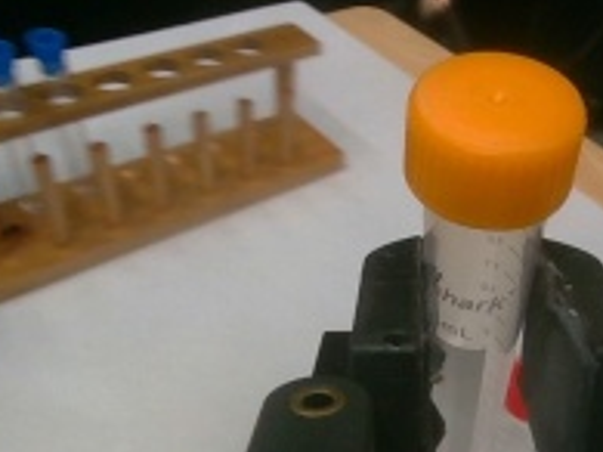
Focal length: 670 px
So how far is pixel x=329, y=78 from the tube seen at x=496, y=140? No need to be exact. Spell it out.
Answer: fifty-five centimetres
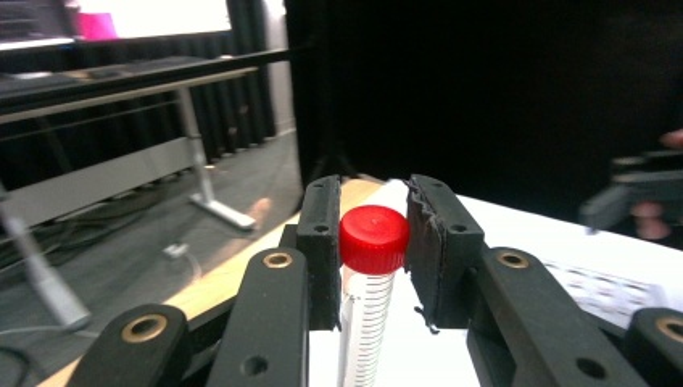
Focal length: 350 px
So how far is the red-capped tube seen at x=369, y=291 from pixel x=34, y=199? No need to be exact. Spell it out.
Answer: one hundred seventy centimetres
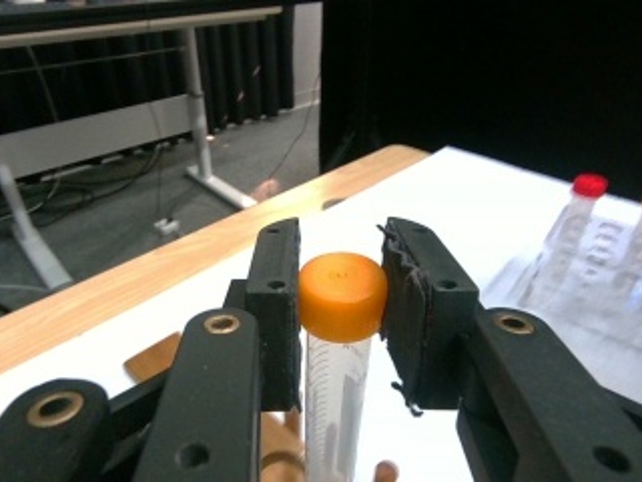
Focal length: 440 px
So how far is pixel x=448, y=292 from the orange-capped tube seen at x=338, y=340? No need to be exact. Spell it out.
Answer: three centimetres
